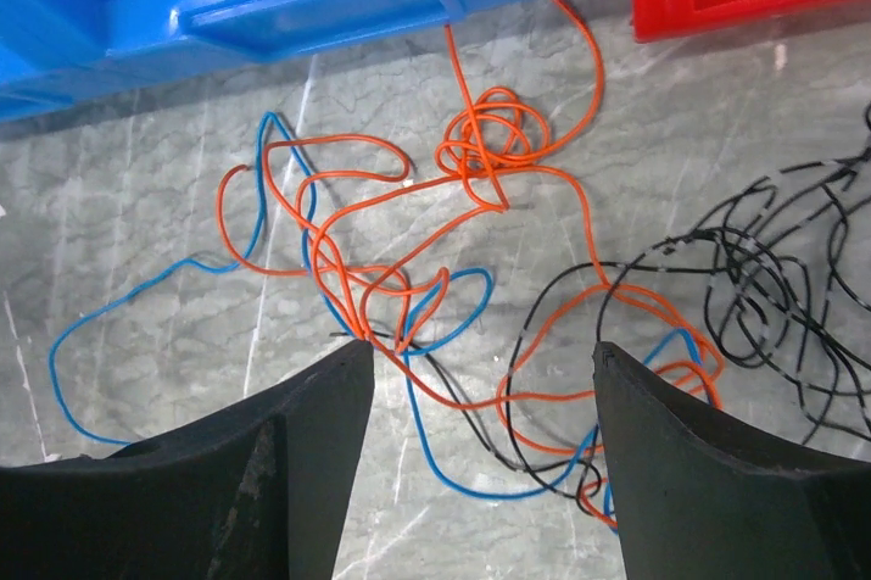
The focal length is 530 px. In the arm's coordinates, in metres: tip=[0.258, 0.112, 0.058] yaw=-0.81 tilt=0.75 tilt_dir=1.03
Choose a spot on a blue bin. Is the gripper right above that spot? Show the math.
Blue bin: at (70, 49)
Where the gripper would land: (517, 315)
Offset right in the image ≈ -0.117 m
Offset up in the image ≈ 0.085 m
Image right, in the arm's axes = (cos(yaw), sin(yaw)) = (cos(-0.81), sin(-0.81)) = (0.689, -0.724)
Image up, in the arm's axes = (-sin(yaw), cos(yaw)) = (0.724, 0.689)
Move = offset right · image right + offset up · image up = -0.117 · (0.689, -0.724) + 0.085 · (0.724, 0.689) = (-0.019, 0.143) m
Goal = tip + move = (0.258, 0.112) + (-0.019, 0.143) = (0.239, 0.255) m
Length of the move = √((-0.019)² + 0.143²) = 0.144 m
Lined up (within 0.02 m)? 0.144 ≥ 0.02, so no
